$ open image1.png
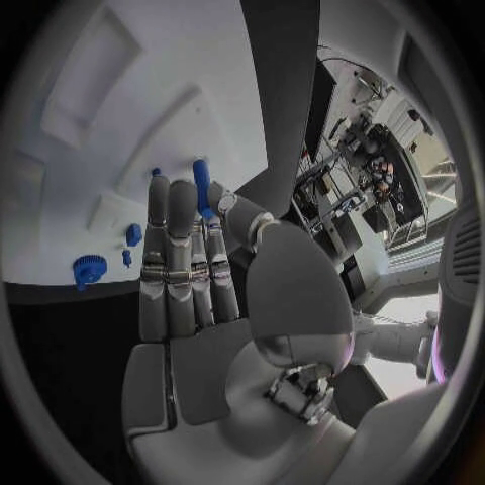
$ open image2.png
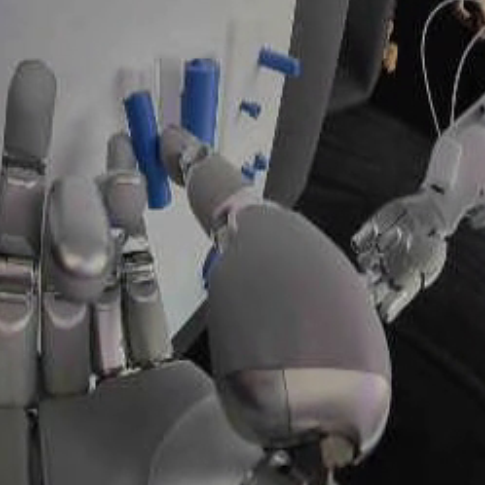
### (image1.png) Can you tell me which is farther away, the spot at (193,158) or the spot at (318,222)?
Farther: the spot at (318,222)

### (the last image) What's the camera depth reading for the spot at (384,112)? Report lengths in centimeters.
It's roughly 268 cm from the lens.

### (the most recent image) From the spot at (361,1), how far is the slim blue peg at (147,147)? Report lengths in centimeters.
roughly 147 cm

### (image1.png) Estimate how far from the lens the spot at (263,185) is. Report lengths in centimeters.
Approximately 29 cm.

